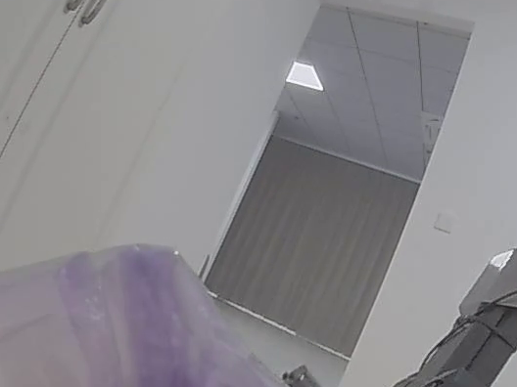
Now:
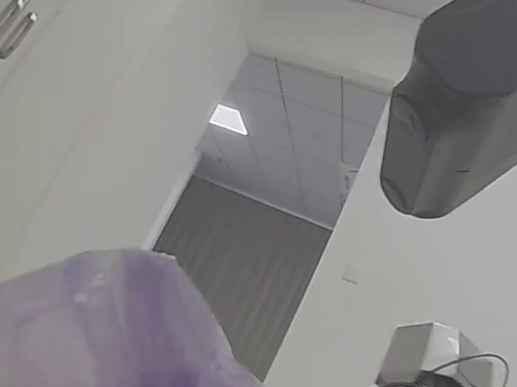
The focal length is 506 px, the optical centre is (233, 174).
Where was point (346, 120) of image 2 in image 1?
[424, 68]
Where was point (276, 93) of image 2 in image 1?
[351, 45]
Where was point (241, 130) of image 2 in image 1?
[317, 86]
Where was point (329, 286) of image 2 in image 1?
[422, 237]
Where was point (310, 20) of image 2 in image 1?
out of view
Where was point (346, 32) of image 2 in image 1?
out of view
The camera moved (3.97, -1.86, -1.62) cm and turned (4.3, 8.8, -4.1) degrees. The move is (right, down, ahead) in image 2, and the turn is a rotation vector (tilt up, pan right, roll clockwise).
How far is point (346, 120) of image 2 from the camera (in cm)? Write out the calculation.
In image 1: (424, 68)
Lens distortion: too large to triangulate
Depth by eye ≈ 457.2 cm
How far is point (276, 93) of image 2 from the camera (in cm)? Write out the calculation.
In image 1: (351, 45)
Lens distortion: small
Without the rotation = (351, 45) rotated by (-4.3, -8.8, 4.1) degrees = (277, 93)
Parallax in x = 277 - 276 = 1 px, too small to triangulate
Depth by eye ≈ 476.6 cm
